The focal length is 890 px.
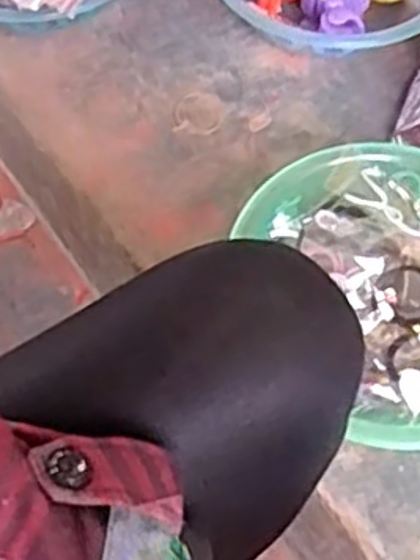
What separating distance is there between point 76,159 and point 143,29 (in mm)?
163

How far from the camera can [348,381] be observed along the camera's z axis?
0.443 m

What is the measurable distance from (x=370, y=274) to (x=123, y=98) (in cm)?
30.3

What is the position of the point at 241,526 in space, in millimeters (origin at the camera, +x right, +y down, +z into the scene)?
(16, 126, 472)

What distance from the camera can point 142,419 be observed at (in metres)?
0.410

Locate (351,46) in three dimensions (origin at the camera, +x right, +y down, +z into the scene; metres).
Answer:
(0.126, -0.208, 0.770)

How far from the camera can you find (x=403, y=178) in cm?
69.8

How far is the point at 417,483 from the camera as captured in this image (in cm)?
64.8

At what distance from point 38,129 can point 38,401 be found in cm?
42.8

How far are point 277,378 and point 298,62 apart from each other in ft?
1.567

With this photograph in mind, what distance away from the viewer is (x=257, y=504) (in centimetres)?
46.3

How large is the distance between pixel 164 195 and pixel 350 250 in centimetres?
17.9

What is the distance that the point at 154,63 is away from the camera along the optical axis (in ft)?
2.725

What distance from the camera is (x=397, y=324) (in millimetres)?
630

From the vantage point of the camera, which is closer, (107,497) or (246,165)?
(107,497)

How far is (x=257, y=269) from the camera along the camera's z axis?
1.462ft

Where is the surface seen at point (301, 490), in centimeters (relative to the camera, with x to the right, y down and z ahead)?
(4.8, 11.0, 48.0)

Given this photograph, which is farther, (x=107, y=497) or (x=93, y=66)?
(x=93, y=66)

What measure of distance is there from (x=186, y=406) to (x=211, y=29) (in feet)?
1.722

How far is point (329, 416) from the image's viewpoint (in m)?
0.454
